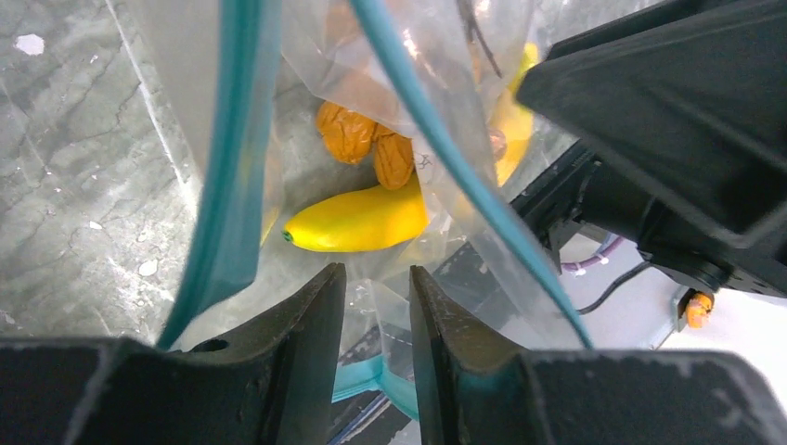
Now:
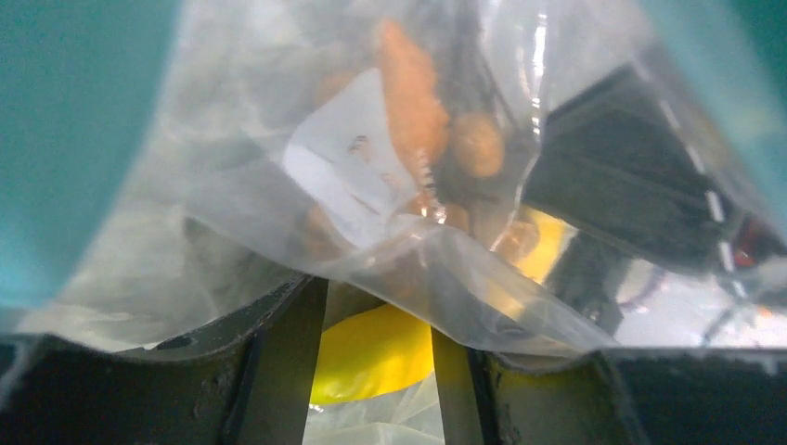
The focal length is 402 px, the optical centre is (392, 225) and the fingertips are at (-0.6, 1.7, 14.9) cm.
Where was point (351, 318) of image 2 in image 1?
[346, 194]
